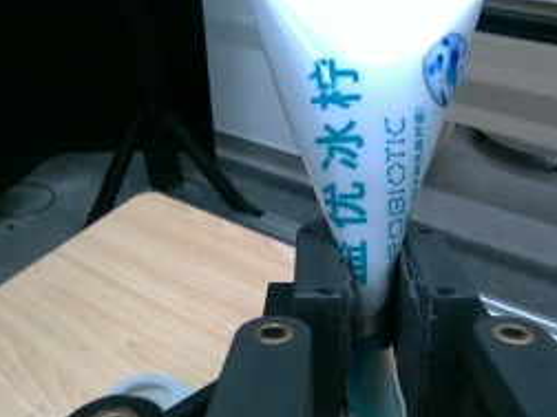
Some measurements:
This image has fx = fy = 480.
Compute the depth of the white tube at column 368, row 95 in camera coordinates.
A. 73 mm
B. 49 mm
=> A. 73 mm
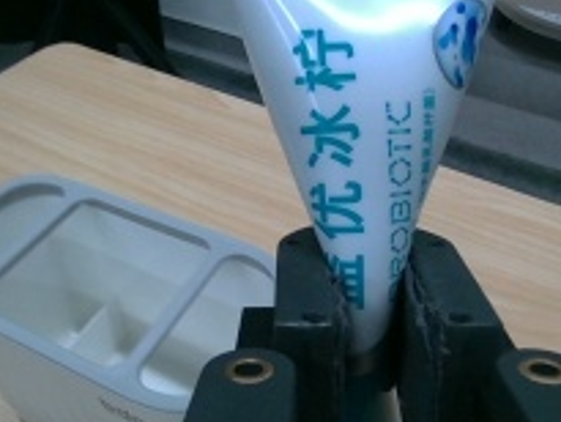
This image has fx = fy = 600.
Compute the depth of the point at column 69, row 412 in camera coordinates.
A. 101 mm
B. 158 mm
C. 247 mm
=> C. 247 mm
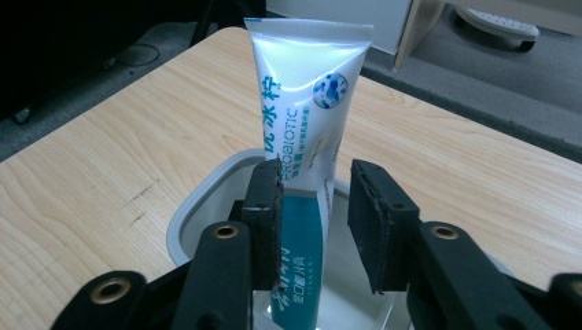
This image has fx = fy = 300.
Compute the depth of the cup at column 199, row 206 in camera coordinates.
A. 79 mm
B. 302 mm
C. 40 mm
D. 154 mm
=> D. 154 mm
